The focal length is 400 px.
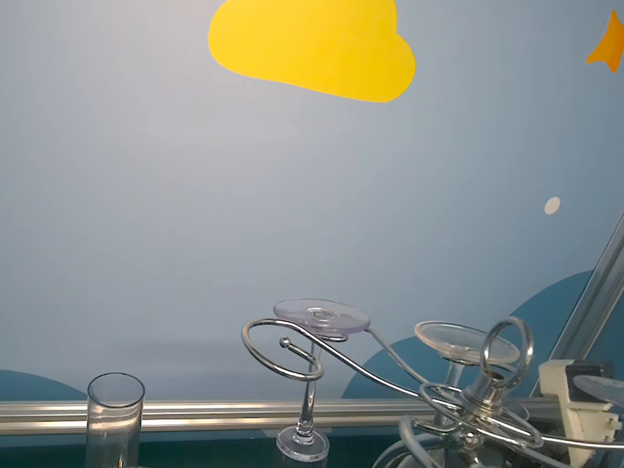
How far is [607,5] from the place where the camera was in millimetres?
665

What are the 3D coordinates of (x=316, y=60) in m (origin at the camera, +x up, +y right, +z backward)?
(0.177, -0.004, -0.512)

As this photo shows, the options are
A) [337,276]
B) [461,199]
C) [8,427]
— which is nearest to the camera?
[8,427]

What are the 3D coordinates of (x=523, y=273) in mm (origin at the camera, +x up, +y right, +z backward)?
(-72, 330, -757)

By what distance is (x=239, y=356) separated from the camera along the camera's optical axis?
56.8 centimetres

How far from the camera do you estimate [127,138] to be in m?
0.436

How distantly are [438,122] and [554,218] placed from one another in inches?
10.81

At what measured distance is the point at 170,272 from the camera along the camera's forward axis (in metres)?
0.492

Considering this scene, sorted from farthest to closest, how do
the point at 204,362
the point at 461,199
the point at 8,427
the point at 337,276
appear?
the point at 461,199, the point at 337,276, the point at 204,362, the point at 8,427

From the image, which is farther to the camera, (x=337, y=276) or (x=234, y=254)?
(x=337, y=276)

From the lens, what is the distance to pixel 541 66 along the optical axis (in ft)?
2.133

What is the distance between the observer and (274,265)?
0.556 meters

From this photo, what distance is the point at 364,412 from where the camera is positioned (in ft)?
2.094

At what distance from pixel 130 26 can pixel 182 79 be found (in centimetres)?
6.7

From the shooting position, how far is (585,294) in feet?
2.713

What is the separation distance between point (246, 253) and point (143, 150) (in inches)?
7.02

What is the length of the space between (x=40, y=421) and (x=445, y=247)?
0.624 meters

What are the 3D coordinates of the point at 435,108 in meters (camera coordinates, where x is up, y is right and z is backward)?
(0.138, 0.143, -0.599)

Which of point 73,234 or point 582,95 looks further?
point 582,95

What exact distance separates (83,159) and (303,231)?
0.947 feet

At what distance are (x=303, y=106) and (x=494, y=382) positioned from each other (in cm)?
38.3

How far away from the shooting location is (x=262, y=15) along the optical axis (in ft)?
1.552

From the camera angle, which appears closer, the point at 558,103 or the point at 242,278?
the point at 242,278
